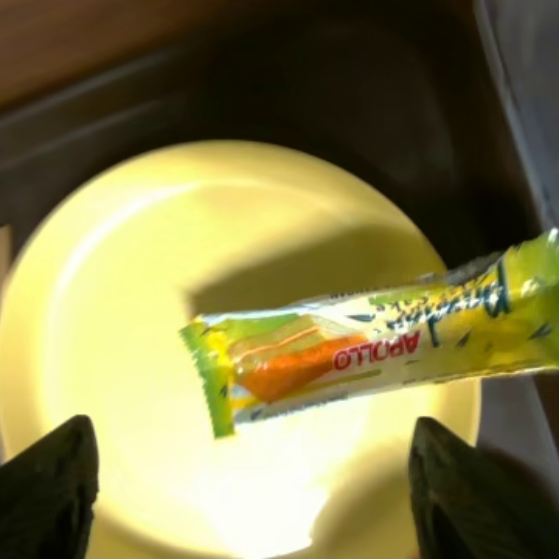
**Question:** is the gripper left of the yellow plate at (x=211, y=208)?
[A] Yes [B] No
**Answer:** B

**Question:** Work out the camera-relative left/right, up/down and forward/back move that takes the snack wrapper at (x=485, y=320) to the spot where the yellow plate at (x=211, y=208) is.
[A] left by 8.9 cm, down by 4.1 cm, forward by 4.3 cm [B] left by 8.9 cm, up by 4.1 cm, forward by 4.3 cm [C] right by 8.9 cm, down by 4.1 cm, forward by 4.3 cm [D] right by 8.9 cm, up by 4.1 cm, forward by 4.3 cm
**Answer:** B

